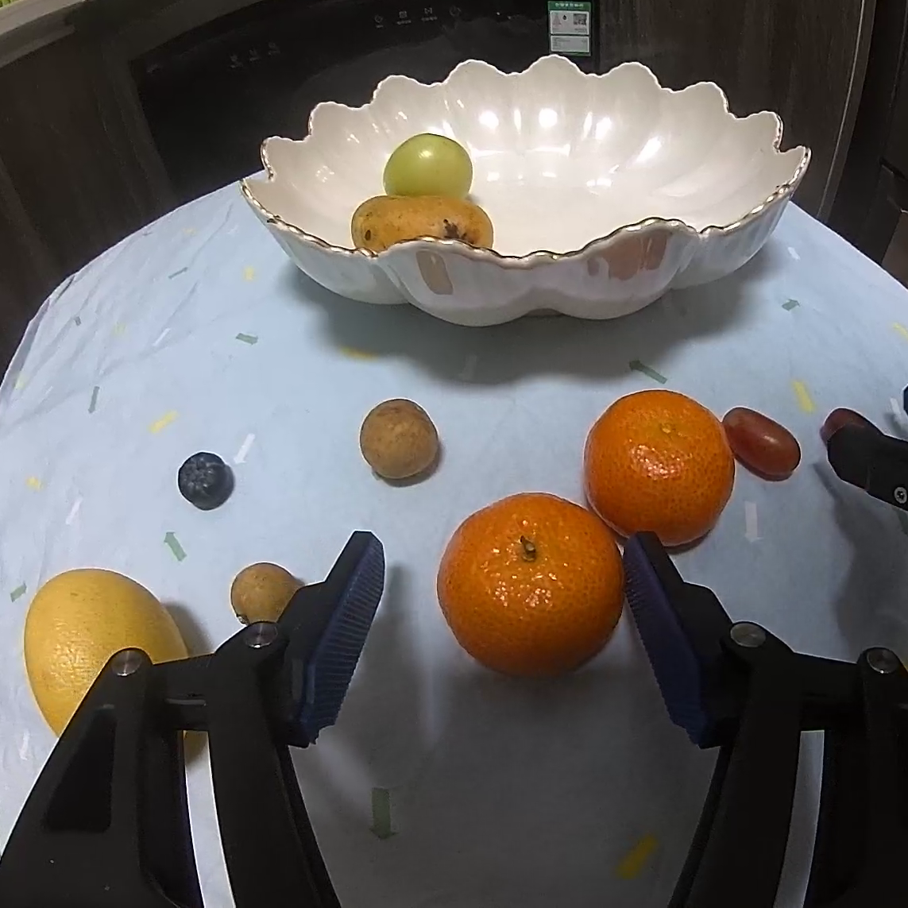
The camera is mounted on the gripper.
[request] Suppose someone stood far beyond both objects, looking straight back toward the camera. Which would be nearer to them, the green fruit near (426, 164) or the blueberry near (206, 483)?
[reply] the green fruit
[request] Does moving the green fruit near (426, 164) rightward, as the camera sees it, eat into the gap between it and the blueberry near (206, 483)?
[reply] no
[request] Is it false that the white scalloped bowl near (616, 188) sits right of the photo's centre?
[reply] no
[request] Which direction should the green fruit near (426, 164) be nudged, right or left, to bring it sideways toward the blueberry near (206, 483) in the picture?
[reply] left
